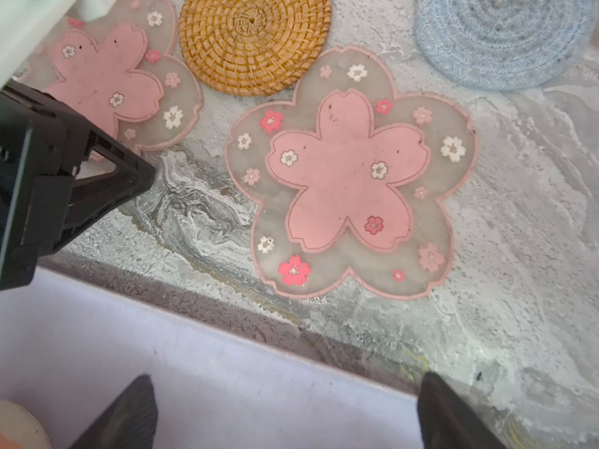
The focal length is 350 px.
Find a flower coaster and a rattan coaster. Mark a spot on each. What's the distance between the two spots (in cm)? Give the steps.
Flower coaster: at (349, 160), depth ≈ 22.3 cm
Rattan coaster: at (254, 15), depth ≈ 24.5 cm
Difference in the image plane ≈ 11.3 cm
Depth difference = 24.5 − 22.3 = 2.2 cm
Distance = √(difference in the image plane² + depth difference²) = √(11.3² + 2.2²) = 11.5 cm
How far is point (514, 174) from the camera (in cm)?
20.8
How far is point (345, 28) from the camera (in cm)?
24.1
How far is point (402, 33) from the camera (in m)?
0.236
